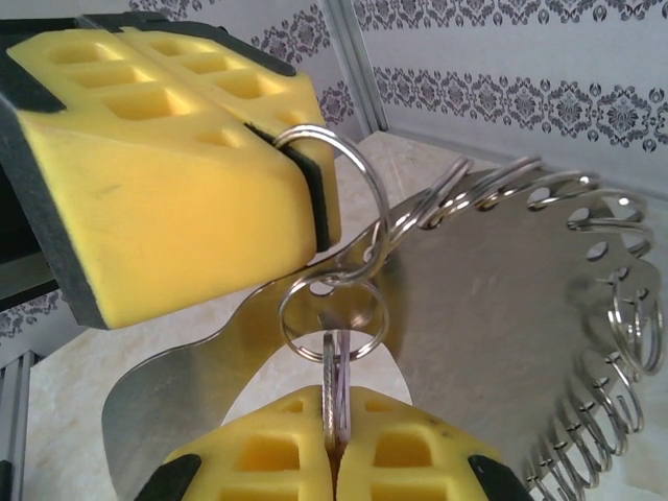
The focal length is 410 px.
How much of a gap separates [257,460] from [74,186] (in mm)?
53

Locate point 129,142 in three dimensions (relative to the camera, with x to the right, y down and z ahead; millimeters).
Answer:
(-26, -14, 52)

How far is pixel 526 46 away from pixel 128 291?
54.9 cm

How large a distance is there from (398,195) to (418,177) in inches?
1.77

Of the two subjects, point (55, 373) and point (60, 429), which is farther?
point (55, 373)

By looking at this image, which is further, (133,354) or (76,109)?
(133,354)

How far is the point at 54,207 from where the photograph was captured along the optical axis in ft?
0.19

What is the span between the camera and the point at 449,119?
661 mm

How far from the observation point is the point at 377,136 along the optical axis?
769 millimetres

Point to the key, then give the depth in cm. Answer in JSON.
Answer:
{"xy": [341, 395], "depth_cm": 7.5}

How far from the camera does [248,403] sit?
1.399 ft

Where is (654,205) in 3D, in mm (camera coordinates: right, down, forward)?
(339, -53, 429)

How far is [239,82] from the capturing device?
7.5cm

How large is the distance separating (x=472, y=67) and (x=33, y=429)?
746mm

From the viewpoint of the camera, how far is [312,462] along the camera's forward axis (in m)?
0.06

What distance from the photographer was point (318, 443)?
0.223 ft

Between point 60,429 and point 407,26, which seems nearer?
point 60,429

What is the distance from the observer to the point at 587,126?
1.560ft
